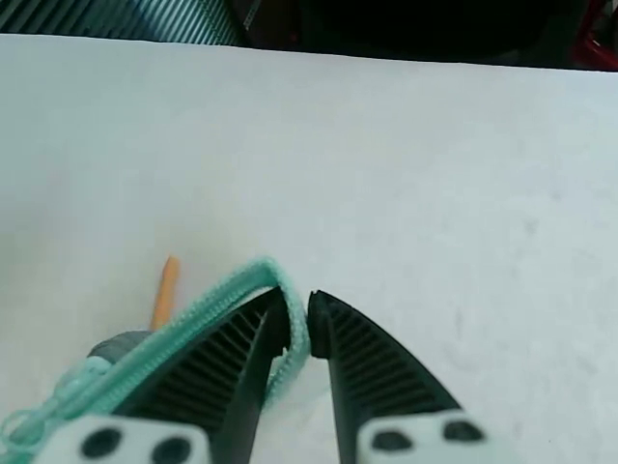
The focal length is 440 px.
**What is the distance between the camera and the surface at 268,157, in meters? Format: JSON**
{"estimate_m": 0.358}

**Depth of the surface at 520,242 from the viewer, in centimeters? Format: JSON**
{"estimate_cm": 30.8}

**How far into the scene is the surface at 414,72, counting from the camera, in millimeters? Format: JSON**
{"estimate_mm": 363}

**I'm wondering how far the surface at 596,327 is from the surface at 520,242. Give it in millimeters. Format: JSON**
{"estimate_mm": 70}

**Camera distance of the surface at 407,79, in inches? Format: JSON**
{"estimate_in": 14.3}

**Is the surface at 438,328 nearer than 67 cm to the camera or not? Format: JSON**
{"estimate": true}

